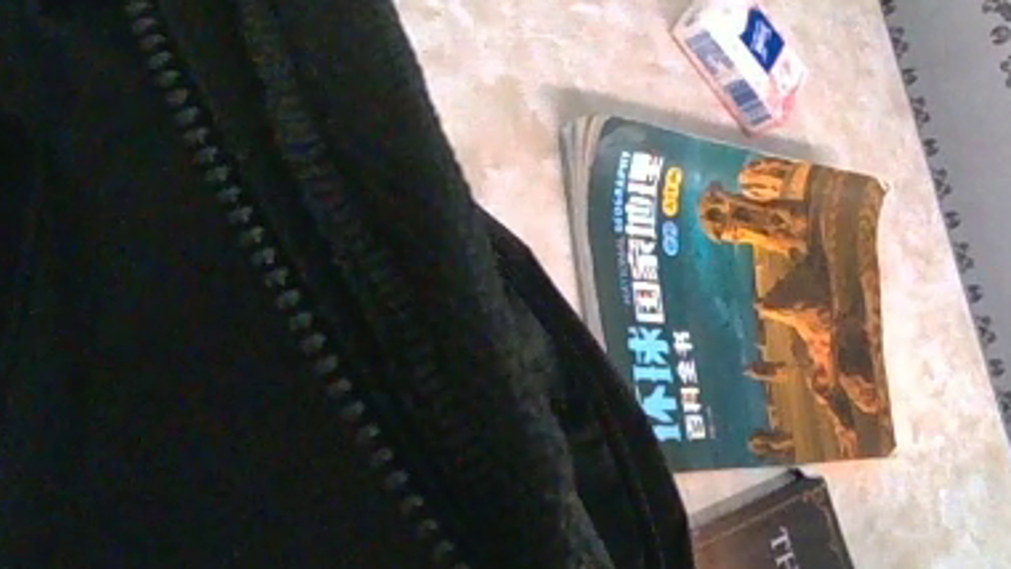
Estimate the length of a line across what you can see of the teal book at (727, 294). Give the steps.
Real size ≈ 15.4 cm
Edges: (722, 145), (733, 467)
Size in the image = √((733 − 722)² + (467 − 145)²) = 322 px
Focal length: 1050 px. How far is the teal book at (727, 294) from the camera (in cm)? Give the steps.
Distance from the camera = focal length × real size ÷ size in the image = 1050 × 15.4 ÷ 322 = 50.2 cm
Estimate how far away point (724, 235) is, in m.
0.520
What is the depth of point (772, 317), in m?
0.537
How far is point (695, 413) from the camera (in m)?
0.481
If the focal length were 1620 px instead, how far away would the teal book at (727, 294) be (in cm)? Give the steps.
Distance from the camera = focal length × real size ÷ size in the image = 1620 × 15.4 ÷ 322 = 77.5 cm
